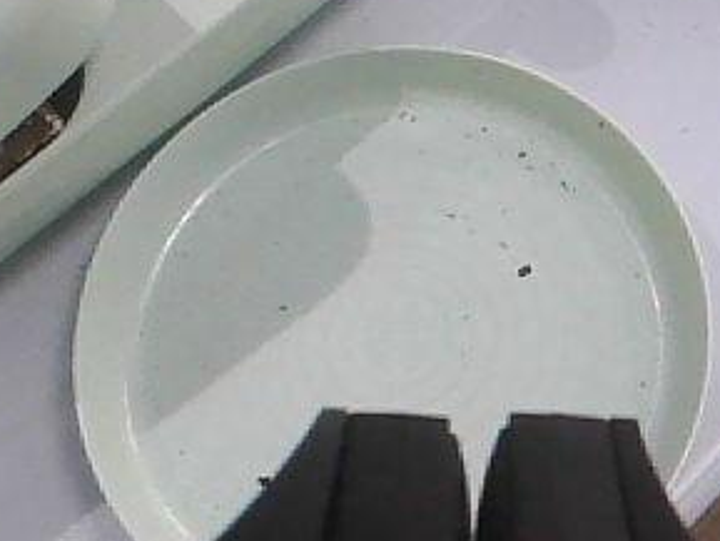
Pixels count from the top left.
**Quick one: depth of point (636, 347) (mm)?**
Close to 359 mm.

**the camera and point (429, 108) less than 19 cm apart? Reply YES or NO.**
NO

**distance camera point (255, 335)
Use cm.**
37.6 cm from the camera.

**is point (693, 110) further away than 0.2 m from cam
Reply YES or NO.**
YES

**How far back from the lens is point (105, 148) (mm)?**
Maybe 363 mm.

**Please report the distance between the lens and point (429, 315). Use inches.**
The depth is 14.6 in.

